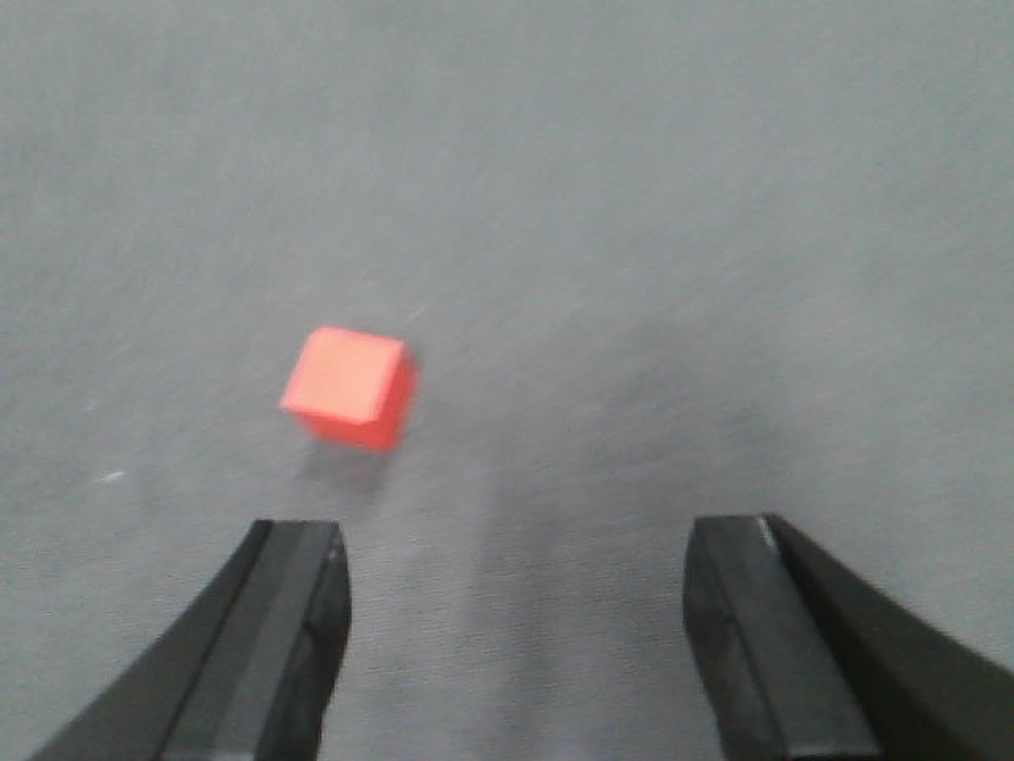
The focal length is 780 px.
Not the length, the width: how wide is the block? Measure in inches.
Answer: 2 in
